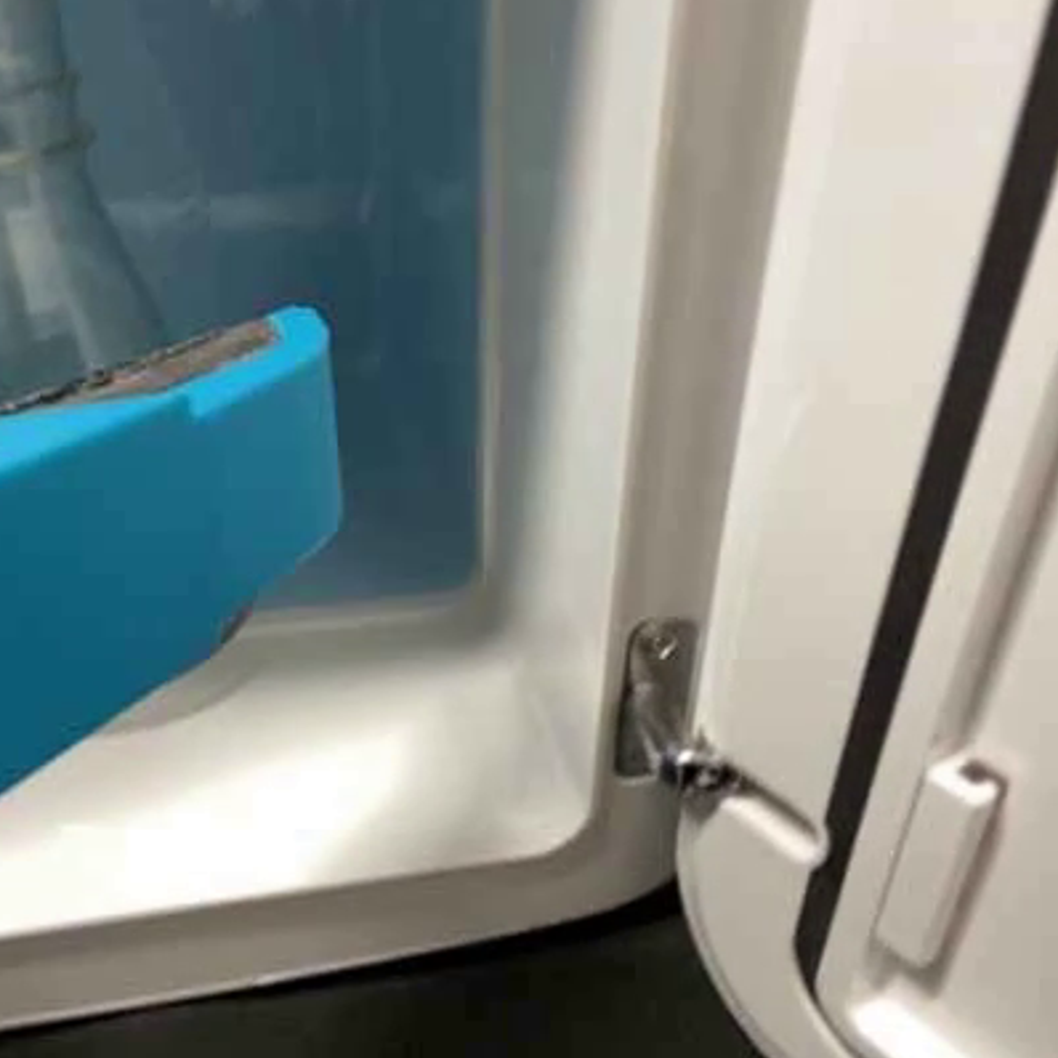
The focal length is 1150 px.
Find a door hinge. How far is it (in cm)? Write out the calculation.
Pixel: (655, 748)
Edge pixels: (635, 631), (688, 799)
Span in pixels = √((688 - 635)² + (799 - 631)²) = 176 px
True span ≈ 2.8 cm
Depth = focal length · true span / span in pixels = 1150 · 2.8 / 176 = 18.3 cm
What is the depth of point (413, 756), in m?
0.23
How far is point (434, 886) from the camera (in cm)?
21.5
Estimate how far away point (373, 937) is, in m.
0.22
